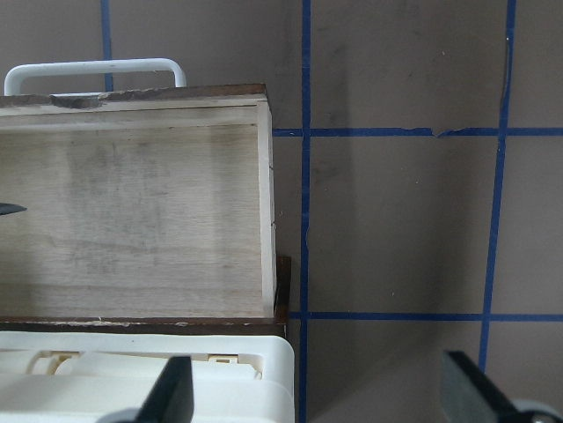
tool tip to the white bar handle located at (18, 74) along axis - 22.4 centimeters
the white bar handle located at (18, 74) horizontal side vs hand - Left
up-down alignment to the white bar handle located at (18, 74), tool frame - 16.1 centimeters up
